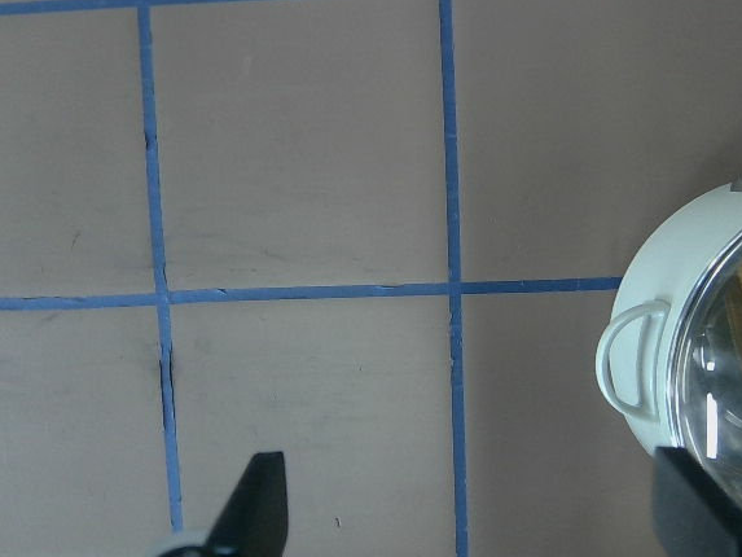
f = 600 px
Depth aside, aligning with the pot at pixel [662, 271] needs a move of 0.145 m to the right and 0.018 m up.
